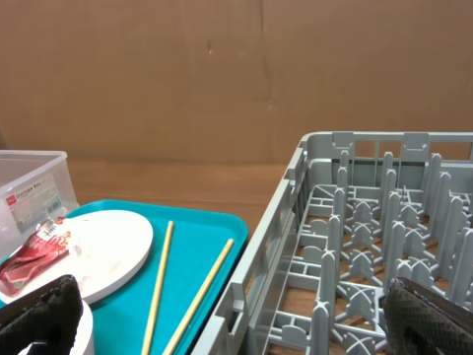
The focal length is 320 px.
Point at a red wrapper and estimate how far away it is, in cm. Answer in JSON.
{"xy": [42, 250], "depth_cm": 40.4}
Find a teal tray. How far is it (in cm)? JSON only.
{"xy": [205, 228], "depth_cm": 45.3}
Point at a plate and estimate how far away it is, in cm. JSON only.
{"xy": [112, 232], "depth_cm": 45.6}
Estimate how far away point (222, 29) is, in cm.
55.6
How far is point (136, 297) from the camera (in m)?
0.35
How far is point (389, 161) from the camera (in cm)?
42.8
